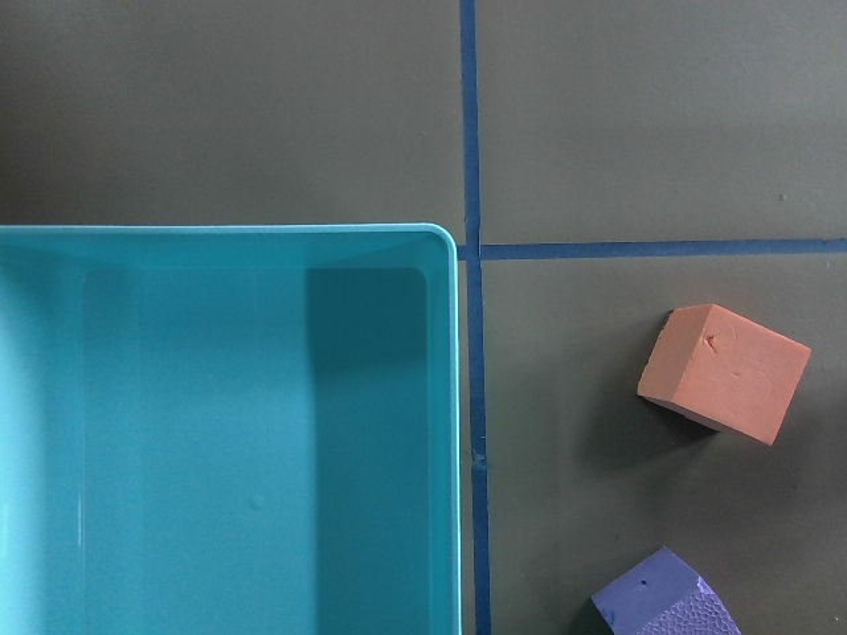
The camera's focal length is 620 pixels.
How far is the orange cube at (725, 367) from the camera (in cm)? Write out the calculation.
Actual size ≈ 6.4 cm
Edge pixels: (701, 422), (747, 319)
Size in pixels = √((747 - 701)² + (422 - 319)²) = 113 px
Depth = focal length × actual size / size in pixels = 620 × 6.4 / 113 = 35.1 cm
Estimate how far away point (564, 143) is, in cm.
40.7
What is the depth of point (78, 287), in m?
0.393
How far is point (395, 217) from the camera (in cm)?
40.2
